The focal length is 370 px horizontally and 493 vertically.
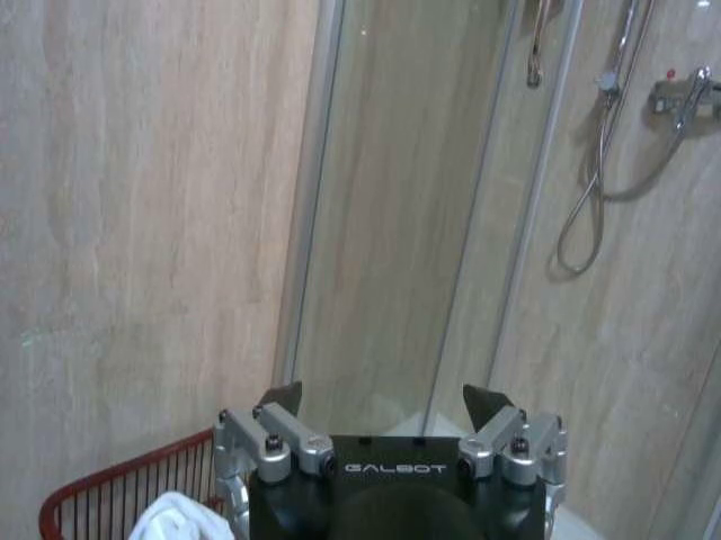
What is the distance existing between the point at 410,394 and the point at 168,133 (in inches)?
41.12

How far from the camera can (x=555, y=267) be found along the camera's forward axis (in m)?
1.206

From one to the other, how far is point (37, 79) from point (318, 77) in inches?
17.50

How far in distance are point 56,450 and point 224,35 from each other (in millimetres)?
567

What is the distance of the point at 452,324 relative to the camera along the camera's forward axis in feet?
4.686

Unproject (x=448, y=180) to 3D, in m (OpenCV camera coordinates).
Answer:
(0.265, -0.225, 1.213)

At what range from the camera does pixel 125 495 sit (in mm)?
654

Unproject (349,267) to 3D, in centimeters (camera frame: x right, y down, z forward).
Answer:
(-4.6, -0.9, 93.3)

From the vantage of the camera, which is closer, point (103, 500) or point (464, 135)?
point (103, 500)

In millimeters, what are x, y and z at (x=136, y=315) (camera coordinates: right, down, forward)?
(-389, 56, 613)

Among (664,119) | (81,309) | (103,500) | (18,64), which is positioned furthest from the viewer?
(664,119)

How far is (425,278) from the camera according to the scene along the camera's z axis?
1.204 metres

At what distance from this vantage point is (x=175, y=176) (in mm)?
608

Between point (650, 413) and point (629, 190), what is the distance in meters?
0.489

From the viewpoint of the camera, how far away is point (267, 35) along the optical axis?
2.191 feet

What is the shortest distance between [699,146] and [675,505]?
742 mm

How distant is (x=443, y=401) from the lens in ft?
4.780

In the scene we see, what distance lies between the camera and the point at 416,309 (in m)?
1.194

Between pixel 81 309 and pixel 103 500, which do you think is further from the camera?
pixel 103 500

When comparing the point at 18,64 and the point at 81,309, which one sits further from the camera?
the point at 81,309

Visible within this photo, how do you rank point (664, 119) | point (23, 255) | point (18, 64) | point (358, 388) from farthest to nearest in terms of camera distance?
point (664, 119) → point (358, 388) → point (23, 255) → point (18, 64)

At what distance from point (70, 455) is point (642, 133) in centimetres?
147.0

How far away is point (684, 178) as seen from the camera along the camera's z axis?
102.3 cm
